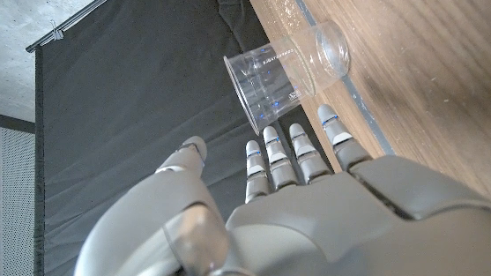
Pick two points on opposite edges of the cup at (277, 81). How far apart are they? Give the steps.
Real span ≈ 12.6 cm
Endpoints: (238, 96), (348, 56)
Span in the image = √((348 − 238)² + (96 − 56)²) = 117 px
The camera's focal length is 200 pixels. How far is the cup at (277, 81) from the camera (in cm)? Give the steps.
Depth = focal length × real span / span in the image = 200 × 12.6 / 117 = 21.5 cm
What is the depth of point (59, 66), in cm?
79.8
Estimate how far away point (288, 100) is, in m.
0.213
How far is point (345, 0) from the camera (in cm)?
17.9
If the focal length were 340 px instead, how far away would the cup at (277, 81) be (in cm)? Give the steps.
Depth = focal length × real span / span in the image = 340 × 12.6 / 117 = 36.6 cm
